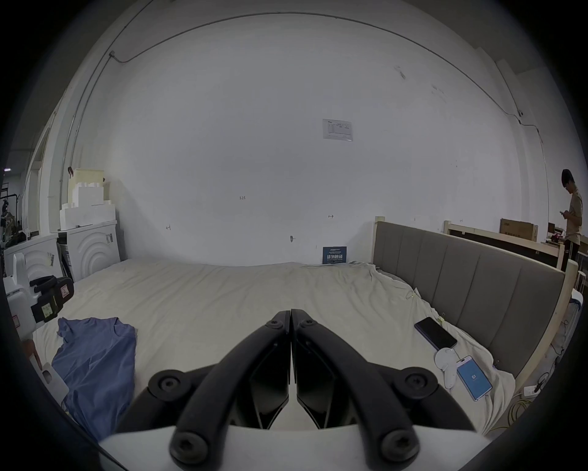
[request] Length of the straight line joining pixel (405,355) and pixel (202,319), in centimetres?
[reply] 67.3 cm
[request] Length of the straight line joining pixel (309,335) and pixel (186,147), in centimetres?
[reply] 147.4 cm
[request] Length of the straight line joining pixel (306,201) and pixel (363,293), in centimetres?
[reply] 70.5 cm
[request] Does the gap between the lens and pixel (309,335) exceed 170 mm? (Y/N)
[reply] N
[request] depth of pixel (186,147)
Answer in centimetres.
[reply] 105.4 cm
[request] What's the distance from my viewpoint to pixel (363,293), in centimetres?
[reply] 72.1 cm
